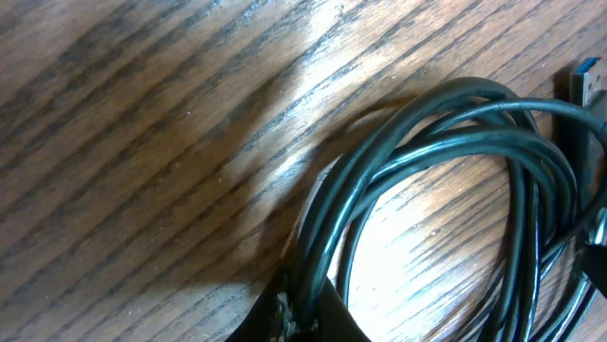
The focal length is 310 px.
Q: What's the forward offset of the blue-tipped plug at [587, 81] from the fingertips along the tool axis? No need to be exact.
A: 0.04 metres ahead.
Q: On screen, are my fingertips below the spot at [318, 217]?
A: Yes.
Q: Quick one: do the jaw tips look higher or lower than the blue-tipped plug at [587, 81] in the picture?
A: The jaw tips are lower in the picture.
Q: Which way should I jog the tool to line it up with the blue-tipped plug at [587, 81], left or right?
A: Right, that's it.
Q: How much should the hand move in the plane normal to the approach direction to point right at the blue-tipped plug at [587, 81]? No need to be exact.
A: Go 0.10 metres right and 0.05 metres up.
